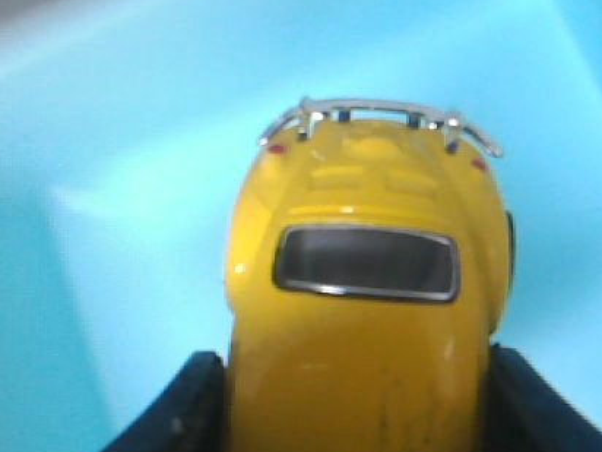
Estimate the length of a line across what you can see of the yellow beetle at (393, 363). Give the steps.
Physical span ≈ 3.7 cm
Opposite edges: (229, 353), (488, 369)
Span in pixels = √((488 - 229)² + (369 - 353)²) = 259 px
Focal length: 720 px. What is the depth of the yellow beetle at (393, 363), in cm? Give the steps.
Depth = focal length × physical span / span in pixels = 720 × 3.7 / 259 = 10.3 cm
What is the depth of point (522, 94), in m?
0.265
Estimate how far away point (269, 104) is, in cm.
28.1
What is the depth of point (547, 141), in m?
0.261
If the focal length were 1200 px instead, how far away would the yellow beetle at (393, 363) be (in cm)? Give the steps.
Depth = focal length × physical span / span in pixels = 1200 × 3.7 / 259 = 17.1 cm
